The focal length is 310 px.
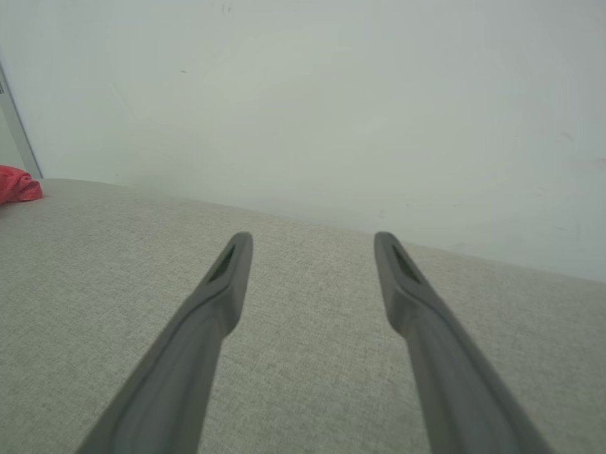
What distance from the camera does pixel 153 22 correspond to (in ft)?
1.799

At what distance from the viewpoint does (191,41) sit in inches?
20.99

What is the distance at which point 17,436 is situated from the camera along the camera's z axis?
147 millimetres

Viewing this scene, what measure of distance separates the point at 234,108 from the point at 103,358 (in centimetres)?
47.1

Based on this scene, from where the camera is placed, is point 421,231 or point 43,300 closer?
point 43,300

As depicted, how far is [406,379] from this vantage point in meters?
0.172

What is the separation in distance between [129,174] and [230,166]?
0.308 meters

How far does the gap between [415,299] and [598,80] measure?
0.459 m

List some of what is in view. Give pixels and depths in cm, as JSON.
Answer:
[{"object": "pale wall", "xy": [350, 94], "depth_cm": 46.4}]

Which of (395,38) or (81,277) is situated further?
(395,38)

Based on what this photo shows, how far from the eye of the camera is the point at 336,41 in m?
0.440

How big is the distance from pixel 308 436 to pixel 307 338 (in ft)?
0.199

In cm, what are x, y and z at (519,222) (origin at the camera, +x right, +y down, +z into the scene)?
(32.2, -0.7, 44.3)

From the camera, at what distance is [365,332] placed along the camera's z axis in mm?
204

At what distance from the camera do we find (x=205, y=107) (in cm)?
58.0

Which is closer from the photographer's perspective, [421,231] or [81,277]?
[81,277]

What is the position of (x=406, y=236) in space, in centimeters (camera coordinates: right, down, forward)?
(17.9, 1.7, 52.6)

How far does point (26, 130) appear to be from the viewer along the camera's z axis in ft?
2.818
